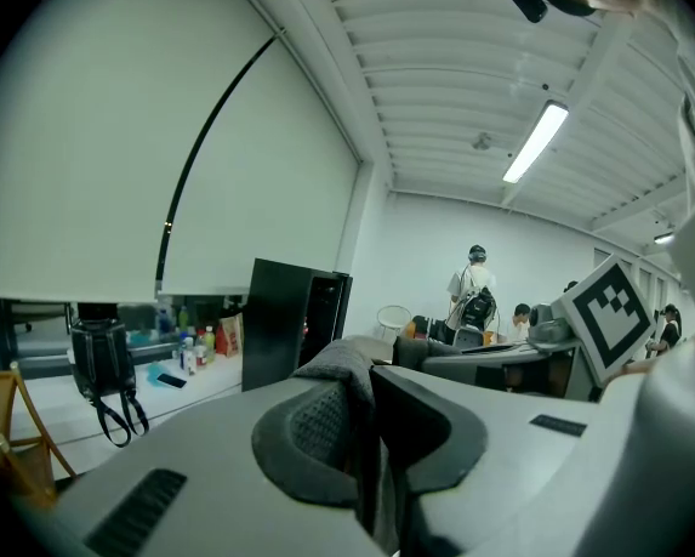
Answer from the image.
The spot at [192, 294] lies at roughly 82 cm from the camera.
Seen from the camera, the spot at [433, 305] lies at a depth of 270 cm.
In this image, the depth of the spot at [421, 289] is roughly 278 cm.
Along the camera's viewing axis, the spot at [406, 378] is 9 cm out.
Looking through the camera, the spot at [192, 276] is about 80 cm away.
